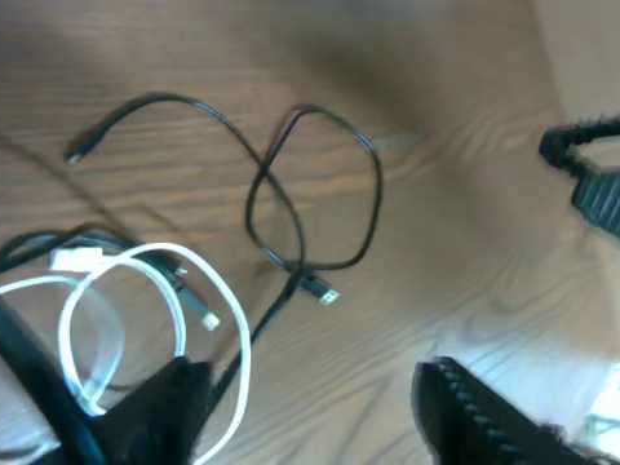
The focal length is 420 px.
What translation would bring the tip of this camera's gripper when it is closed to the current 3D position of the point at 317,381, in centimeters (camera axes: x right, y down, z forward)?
(0.6, 9.4, 26.3)

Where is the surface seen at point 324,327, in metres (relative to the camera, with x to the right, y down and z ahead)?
(0.013, 0.084, 0.371)

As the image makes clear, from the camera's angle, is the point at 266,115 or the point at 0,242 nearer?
the point at 0,242

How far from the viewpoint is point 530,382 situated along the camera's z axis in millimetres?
574

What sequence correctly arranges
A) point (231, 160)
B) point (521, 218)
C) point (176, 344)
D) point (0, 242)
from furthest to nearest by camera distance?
point (521, 218), point (231, 160), point (176, 344), point (0, 242)

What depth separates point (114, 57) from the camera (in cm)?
29.2

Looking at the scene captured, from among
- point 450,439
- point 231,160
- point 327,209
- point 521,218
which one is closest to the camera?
point 450,439

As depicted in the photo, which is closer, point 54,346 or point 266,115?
point 54,346

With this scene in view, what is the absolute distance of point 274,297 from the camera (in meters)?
0.344

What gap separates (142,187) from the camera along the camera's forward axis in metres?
0.292

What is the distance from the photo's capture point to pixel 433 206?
491 millimetres

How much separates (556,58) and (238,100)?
2.279 ft

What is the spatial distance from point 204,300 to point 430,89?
1.264ft

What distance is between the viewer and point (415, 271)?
1.496 feet

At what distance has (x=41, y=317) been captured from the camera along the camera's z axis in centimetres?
24.6

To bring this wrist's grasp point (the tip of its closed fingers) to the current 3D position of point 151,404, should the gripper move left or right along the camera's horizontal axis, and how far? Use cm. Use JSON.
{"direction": "left", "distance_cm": 2.7}

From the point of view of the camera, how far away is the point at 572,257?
714 millimetres

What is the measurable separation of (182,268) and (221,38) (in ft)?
0.630

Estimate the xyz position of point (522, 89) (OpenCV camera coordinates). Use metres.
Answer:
(0.349, -0.235, 0.682)

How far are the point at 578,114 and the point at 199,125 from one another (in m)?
0.740

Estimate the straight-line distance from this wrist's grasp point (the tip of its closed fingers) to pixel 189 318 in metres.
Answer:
0.223

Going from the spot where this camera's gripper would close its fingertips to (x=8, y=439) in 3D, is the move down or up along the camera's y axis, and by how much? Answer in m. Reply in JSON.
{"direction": "down", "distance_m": 0.080}

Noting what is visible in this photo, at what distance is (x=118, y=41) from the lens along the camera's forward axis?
0.965ft

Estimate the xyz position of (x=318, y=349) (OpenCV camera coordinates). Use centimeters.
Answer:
(0.7, 10.1, 36.4)

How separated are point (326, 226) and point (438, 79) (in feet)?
0.934

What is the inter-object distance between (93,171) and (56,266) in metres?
0.065

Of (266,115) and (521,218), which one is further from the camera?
(521,218)
